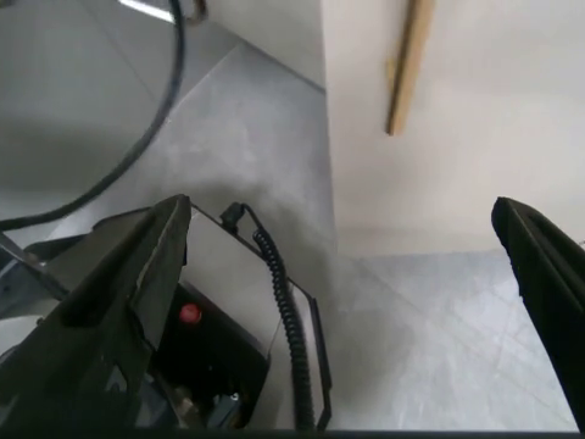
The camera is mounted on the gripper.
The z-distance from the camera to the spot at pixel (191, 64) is 34.8 in.
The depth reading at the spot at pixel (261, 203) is 33.0 in.
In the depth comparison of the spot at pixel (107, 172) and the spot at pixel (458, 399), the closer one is the spot at pixel (458, 399).
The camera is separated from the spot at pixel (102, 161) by 33.8 in.
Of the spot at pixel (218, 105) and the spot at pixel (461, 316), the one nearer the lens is the spot at pixel (461, 316).
